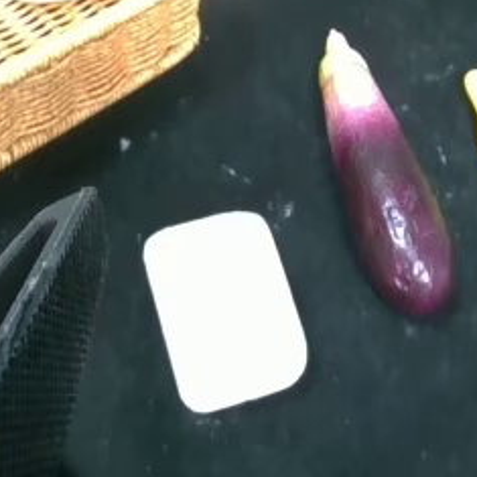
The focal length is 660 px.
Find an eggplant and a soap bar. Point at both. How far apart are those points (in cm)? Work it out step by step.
Eggplant: at (390, 208), depth ≈ 31.8 cm
Soap bar: at (226, 311), depth ≈ 29.3 cm
Offset across the image ≈ 9.0 cm
Depth offset = 31.8 − 29.3 = 2.5 cm
Distance = √(offset across the image² + depth offset²) = √(9.0² + 2.5²) = 9.3 cm
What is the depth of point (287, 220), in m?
0.34
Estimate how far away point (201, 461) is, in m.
0.29
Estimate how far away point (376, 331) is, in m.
0.33
